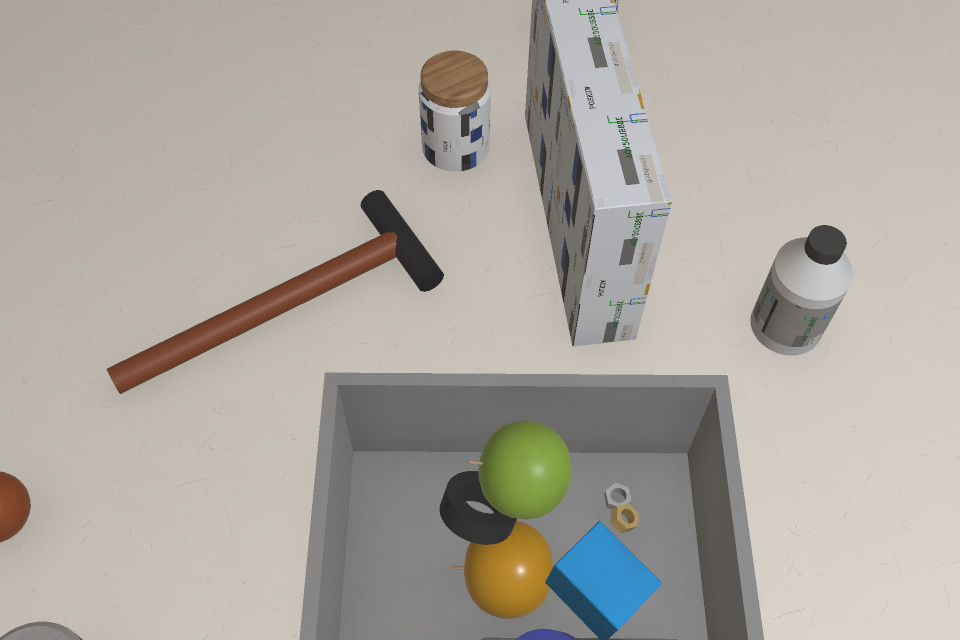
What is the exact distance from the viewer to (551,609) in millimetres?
796

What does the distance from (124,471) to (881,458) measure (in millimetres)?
631

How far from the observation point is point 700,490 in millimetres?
814

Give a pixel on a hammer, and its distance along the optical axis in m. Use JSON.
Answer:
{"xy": [290, 294], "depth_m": 0.922}

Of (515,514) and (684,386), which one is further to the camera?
(684,386)

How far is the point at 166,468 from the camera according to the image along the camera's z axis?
33.81 inches

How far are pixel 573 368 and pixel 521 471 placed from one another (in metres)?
0.23

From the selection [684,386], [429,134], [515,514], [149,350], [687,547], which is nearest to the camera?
[515,514]

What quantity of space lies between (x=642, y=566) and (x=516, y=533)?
0.10m

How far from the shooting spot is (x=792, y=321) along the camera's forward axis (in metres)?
0.88

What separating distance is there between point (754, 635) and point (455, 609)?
234 mm

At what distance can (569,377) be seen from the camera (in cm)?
77.0

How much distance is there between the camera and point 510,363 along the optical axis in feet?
3.00

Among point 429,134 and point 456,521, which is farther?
point 429,134

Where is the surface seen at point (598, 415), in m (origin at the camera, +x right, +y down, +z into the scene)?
(0.092, 0.074, 0.806)

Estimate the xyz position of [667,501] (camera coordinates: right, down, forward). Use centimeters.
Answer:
(15.3, 14.8, 84.3)

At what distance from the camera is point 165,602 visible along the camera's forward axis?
2.625ft

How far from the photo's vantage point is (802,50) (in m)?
1.12
